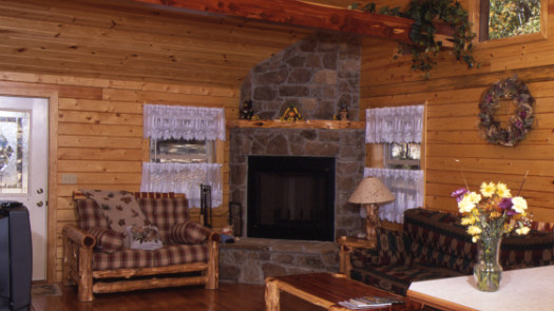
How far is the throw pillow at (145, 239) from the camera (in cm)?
648.4
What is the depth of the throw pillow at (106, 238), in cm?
625.0
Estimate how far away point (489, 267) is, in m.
2.840
